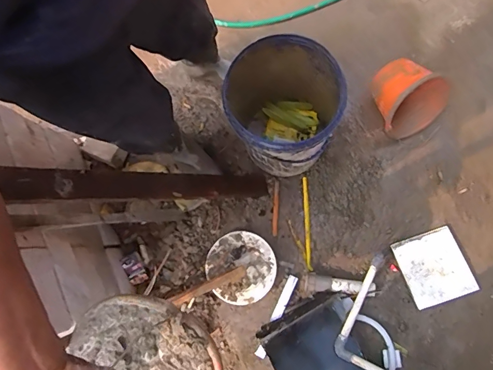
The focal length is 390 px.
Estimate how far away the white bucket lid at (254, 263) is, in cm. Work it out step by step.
Endpoints: (240, 230), (240, 306)
Real span: about 24.5 cm
Span in pixels = 306 - 230 = 76 px
Distance from the camera = focal length * real span / span in pixels = 390 * 24.5 / 76 = 125.7 cm
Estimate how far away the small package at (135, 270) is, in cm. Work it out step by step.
Endpoints: (127, 255), (142, 283)
Real span: about 10.4 cm
Span in pixels = sqrt((142 - 127)^2 + (283 - 255)^2) = 32 px
Distance from the camera = focal length * real span / span in pixels = 390 * 10.4 / 32 = 126.8 cm
